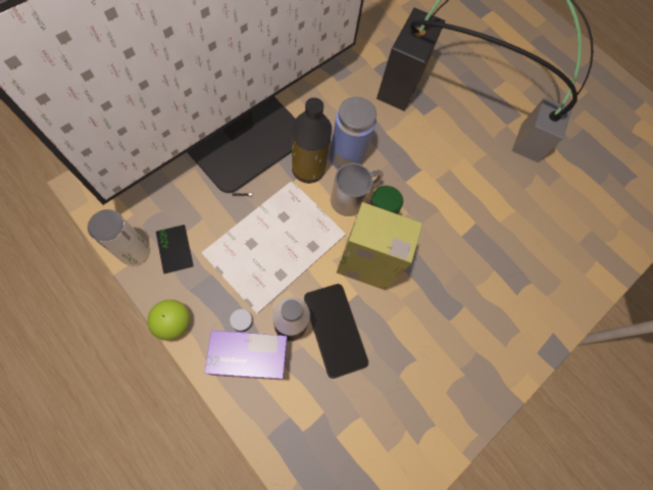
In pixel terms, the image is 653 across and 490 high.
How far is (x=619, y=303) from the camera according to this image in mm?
1471

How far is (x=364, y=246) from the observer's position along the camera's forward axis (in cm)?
61.8

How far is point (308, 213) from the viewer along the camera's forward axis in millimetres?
806

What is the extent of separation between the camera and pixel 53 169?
1450 millimetres

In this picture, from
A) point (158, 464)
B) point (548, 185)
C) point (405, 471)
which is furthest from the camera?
point (158, 464)

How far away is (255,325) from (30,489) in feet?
3.086

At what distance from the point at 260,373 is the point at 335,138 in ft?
1.423

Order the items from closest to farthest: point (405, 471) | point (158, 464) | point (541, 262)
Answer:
point (405, 471) < point (541, 262) < point (158, 464)

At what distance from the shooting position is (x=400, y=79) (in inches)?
33.16

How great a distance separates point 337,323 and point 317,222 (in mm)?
195

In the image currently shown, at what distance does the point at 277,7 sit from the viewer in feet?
2.075

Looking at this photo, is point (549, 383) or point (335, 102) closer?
point (335, 102)

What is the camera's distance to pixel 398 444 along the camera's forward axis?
2.271 feet

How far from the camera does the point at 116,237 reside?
0.635m

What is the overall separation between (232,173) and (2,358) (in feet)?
3.263

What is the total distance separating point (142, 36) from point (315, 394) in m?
0.579

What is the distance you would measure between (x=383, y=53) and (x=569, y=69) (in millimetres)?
452

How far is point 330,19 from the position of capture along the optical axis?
0.746 m

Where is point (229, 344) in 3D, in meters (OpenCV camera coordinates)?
(-0.150, 0.153, 0.648)

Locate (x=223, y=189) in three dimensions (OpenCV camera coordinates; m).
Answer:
(-0.197, -0.107, 0.807)

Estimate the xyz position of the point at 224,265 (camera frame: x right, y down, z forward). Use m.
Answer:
(-0.183, 0.038, 0.757)

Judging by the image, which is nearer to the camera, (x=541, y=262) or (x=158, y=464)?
(x=541, y=262)

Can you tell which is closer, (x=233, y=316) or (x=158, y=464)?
(x=233, y=316)
